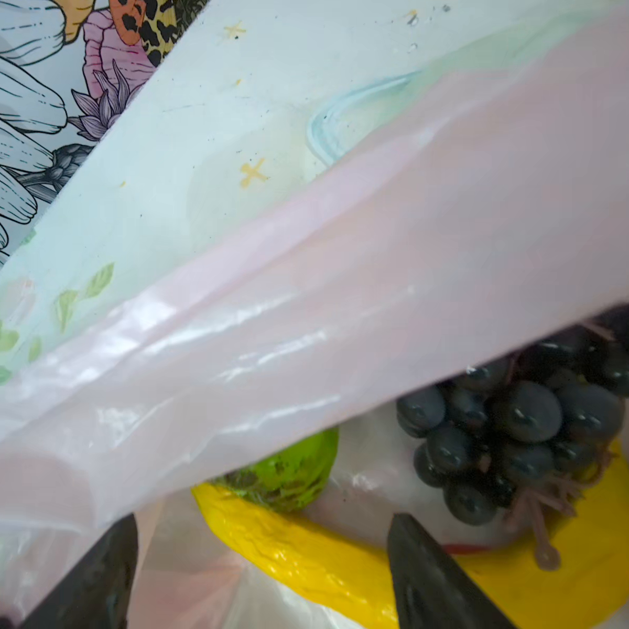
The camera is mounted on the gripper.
wrist-cam gripper alignment to the yellow fruit at <331, 568> (mm; positive means right and up): (27, -47)
the yellow fruit at <331, 568> along-axis offset from the gripper tips (mm): 20
